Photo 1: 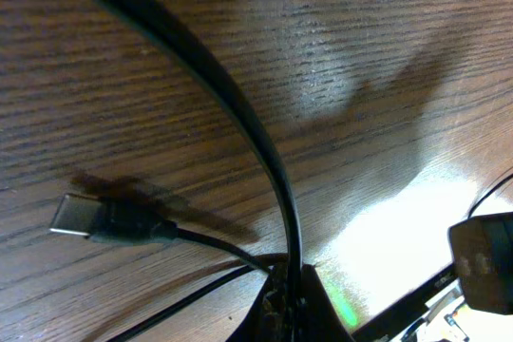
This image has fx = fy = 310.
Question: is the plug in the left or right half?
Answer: Left.

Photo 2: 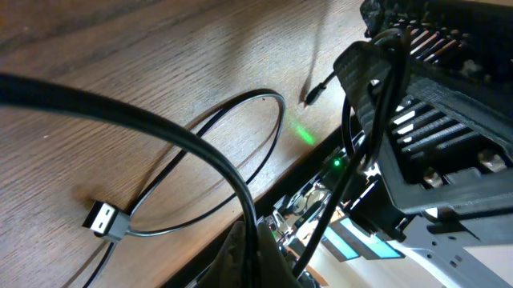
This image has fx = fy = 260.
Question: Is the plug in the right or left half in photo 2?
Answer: Left.

